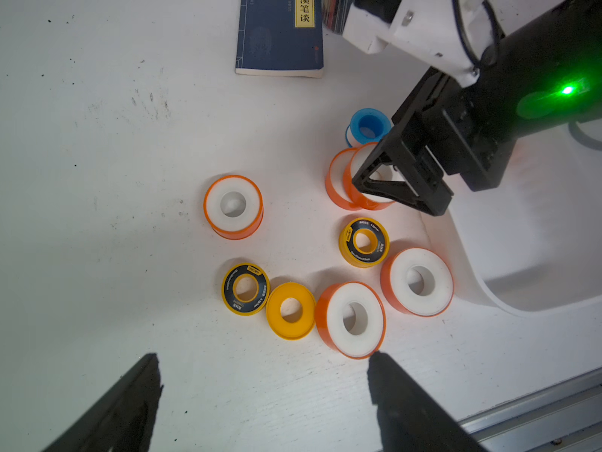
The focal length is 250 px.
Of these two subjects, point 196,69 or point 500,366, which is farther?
point 196,69

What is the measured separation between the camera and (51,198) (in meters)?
0.287

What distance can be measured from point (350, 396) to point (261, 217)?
208 millimetres

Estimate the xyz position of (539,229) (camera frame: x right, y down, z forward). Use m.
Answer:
(0.296, 0.004, 0.354)

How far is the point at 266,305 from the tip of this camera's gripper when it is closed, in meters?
0.185

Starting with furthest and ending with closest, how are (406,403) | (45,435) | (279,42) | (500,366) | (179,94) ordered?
1. (279,42)
2. (179,94)
3. (500,366)
4. (45,435)
5. (406,403)

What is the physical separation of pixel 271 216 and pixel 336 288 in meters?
0.115

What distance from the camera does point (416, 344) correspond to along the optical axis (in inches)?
12.01

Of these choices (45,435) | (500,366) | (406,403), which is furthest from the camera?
(500,366)

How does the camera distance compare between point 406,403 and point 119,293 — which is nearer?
point 406,403

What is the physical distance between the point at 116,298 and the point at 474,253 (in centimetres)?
43.2

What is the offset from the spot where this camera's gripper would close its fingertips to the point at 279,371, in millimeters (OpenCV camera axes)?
(-14, 99, 182)

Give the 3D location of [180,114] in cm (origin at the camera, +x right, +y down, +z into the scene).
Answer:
(-17.1, -14.7, 33.8)

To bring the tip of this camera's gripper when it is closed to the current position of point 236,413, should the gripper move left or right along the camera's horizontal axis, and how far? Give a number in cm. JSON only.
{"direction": "left", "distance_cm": 5.8}

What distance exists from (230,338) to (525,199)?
1.333 ft

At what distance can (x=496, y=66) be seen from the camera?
0.158 metres

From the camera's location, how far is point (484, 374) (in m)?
0.306

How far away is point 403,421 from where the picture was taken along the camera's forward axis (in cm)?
7.7

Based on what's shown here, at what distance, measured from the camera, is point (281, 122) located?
13.94 inches

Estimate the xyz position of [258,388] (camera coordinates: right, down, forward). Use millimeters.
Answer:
(-47, 163, 270)

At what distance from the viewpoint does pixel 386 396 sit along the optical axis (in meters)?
0.086

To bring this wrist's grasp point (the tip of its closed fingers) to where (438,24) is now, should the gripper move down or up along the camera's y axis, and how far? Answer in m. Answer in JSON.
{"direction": "up", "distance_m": 0.157}

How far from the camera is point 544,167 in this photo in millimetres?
341

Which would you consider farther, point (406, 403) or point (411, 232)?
point (411, 232)

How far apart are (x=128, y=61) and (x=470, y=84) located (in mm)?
432

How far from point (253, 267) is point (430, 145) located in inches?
7.82

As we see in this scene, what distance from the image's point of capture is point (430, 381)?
29.7cm
